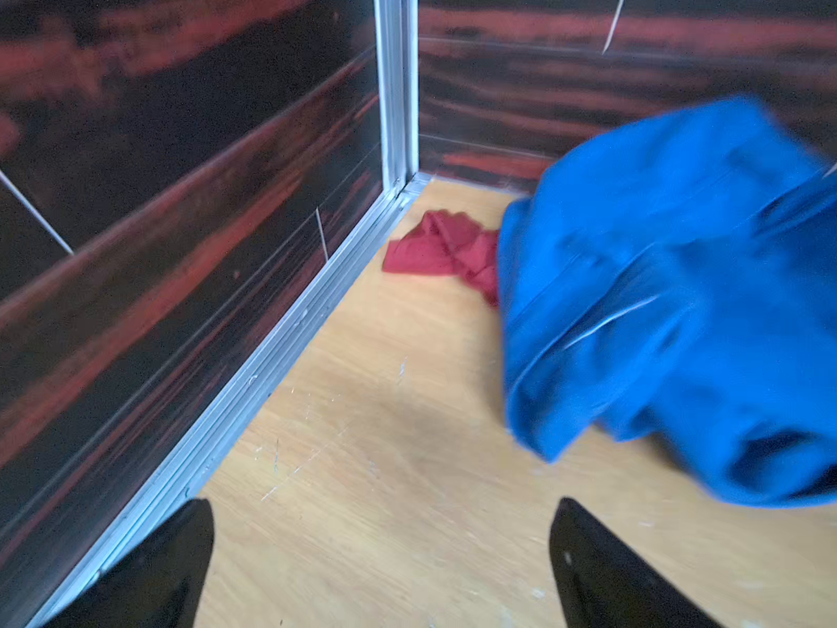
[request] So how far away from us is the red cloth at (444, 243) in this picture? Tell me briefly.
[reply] Around 0.410 m.
